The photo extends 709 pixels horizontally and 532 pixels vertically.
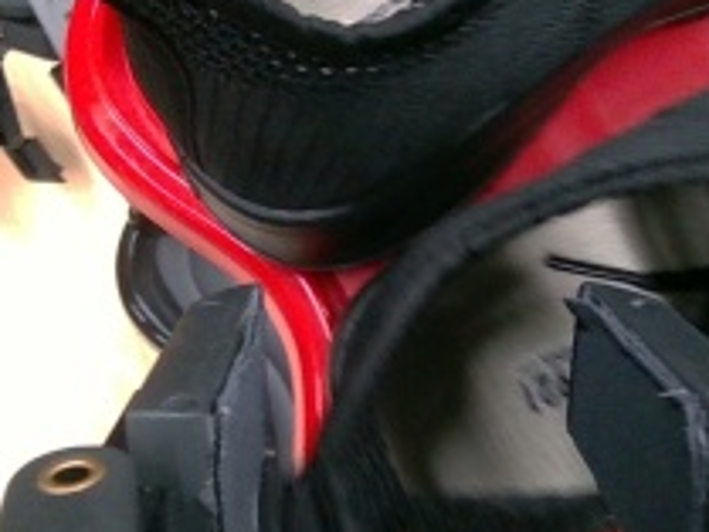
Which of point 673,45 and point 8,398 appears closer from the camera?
point 673,45

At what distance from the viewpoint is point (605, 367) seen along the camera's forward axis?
9.2 cm

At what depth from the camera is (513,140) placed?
18.0cm

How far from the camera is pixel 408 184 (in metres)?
0.17

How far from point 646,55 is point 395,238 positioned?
0.09 metres

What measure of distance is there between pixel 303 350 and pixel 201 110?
0.09 meters

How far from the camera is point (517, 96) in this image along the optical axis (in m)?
0.15

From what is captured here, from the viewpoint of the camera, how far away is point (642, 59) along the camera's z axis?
0.691ft

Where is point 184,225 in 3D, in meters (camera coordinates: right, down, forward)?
(-0.050, -0.012, 0.220)

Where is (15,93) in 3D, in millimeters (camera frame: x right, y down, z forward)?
(-251, -128, 549)

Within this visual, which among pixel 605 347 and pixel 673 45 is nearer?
pixel 605 347

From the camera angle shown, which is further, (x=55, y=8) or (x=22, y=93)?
(x=22, y=93)

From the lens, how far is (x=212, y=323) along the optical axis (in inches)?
3.65

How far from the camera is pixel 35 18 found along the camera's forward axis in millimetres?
390

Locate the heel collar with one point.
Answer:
(364, 350)

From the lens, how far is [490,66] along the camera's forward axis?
139mm

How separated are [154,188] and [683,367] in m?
0.17

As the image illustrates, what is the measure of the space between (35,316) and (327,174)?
1.339 ft
